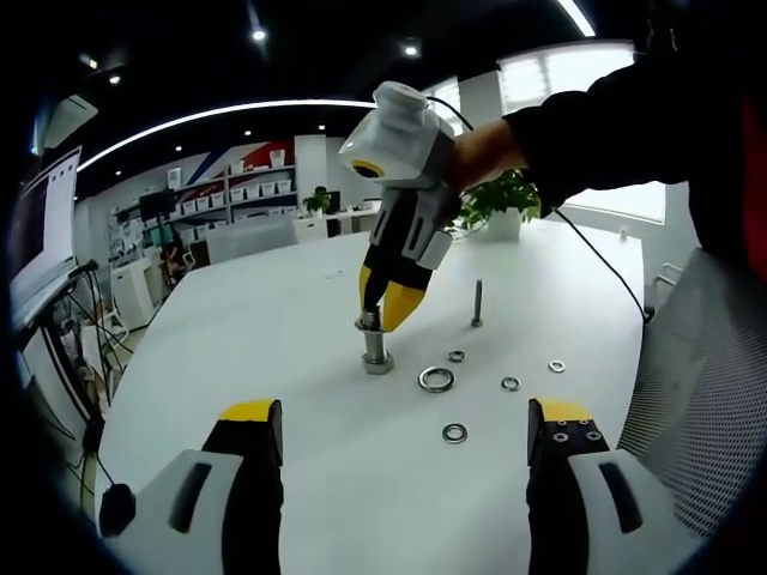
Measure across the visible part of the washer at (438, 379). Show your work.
True size ~ 3.5 cm
Edge pixels: (418, 379), (454, 379)
Apparent size = 454 - 418 = 36 px
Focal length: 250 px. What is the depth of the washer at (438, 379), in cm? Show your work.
Depth = focal length * true size / apparent size = 250 * 3.5 / 36 = 24.3 cm
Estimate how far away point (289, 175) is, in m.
4.86
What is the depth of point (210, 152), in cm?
367.3
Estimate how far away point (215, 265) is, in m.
0.86
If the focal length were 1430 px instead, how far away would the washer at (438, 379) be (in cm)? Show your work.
Depth = focal length * true size / apparent size = 1430 * 3.5 / 36 = 139.0 cm
